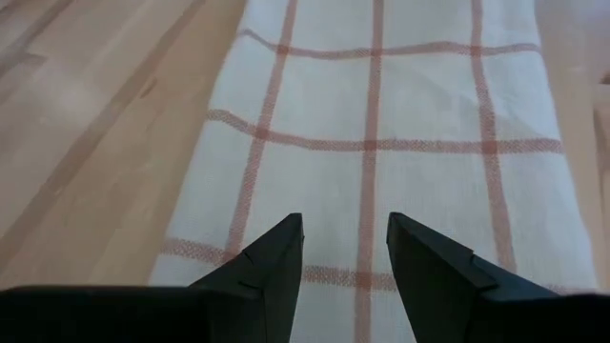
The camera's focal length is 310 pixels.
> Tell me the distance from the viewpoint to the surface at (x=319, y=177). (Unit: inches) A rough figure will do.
around 6 inches
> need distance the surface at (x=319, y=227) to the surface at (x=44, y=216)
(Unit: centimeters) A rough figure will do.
around 15 centimeters
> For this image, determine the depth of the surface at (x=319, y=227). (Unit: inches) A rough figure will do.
around 6 inches
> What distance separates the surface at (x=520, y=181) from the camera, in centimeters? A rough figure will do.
around 15 centimeters
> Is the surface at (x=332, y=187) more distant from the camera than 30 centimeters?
no
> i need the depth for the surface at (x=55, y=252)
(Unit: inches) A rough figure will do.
around 6 inches
